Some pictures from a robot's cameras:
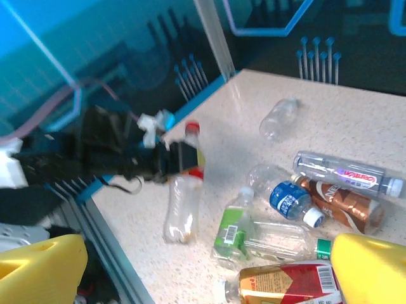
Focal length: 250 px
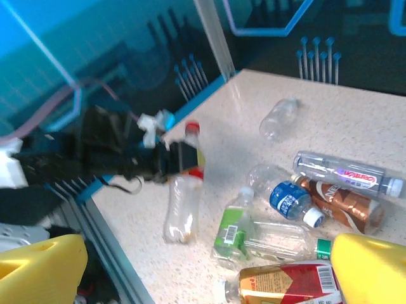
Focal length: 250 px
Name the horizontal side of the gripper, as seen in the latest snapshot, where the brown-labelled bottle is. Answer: Right
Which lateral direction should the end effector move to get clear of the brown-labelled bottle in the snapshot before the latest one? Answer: Left
